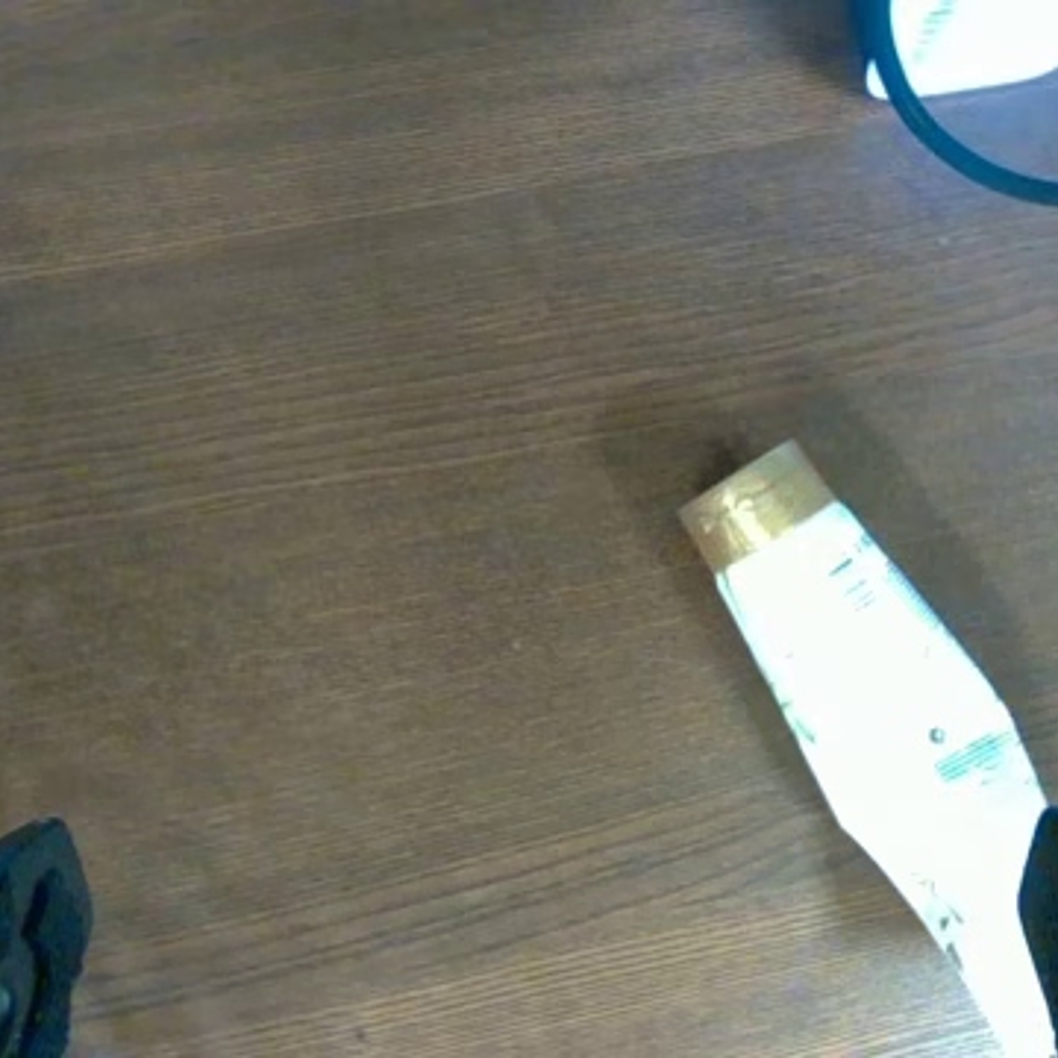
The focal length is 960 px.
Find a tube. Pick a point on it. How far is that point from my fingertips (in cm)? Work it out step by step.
Where the fingertips would meet: at (553, 869), depth ~ 9.5 cm
Tube: at (894, 709), depth ~ 30.7 cm
Ahead = object depth - fingertip depth = 30.7 - 9.5 = 21.2 cm
Right of the fingertips ~ 10.8 cm
Down from the fingertips ~ 2.4 cm
Distance = sqrt(ahead**2 + right**2 + down**2) = sqrt(21.2**2 + 10.8**2 + 2.4**2) = 23.9 cm
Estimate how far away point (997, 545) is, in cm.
35.7
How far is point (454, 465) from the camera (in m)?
0.36
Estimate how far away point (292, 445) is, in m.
0.36
